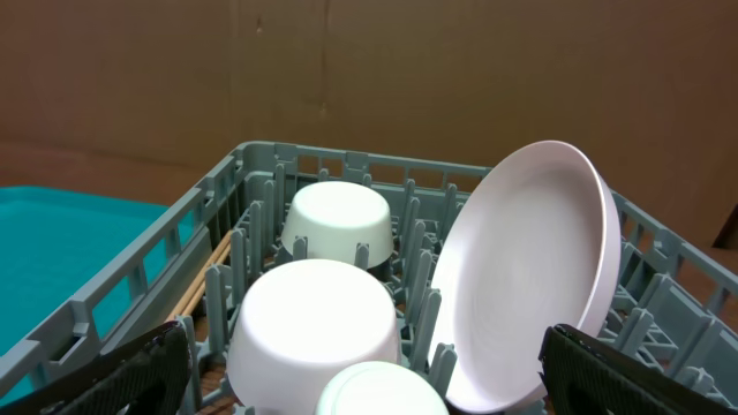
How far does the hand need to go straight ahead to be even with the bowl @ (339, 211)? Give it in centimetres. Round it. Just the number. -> 25
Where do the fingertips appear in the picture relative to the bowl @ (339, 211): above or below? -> below
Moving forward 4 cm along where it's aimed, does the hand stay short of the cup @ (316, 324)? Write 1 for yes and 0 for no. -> 1
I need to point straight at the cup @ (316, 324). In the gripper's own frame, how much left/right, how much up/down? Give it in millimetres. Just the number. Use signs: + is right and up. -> (-30, -86)
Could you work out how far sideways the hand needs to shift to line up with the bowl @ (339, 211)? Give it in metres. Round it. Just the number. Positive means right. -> -0.03
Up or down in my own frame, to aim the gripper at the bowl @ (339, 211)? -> down
